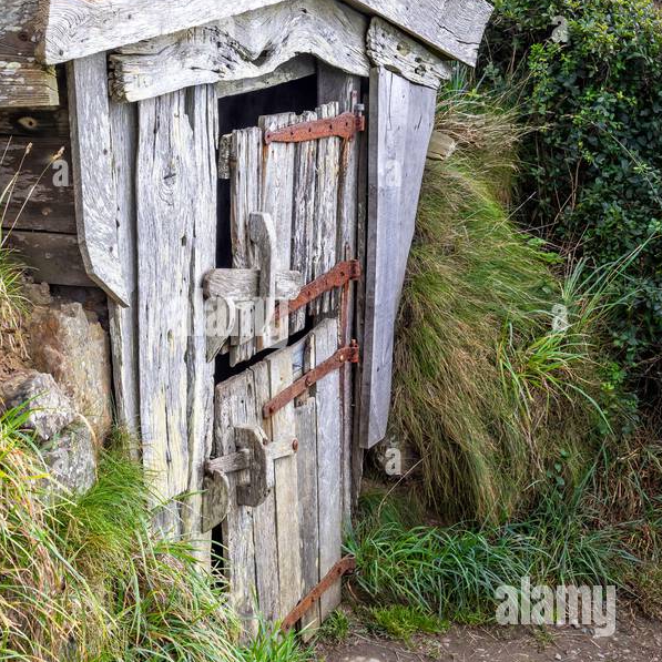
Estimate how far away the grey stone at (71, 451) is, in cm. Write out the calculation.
Opposite edges: (80, 417), (80, 495)
Physical size ≈ 24.5 cm
Size in pixels = 495 - 417 = 78 px
Focal length ≈ 1080 px
Distance from the camera = focal length * physical size / size in pixels = 1080 * 24.5 / 78 = 339.2 cm
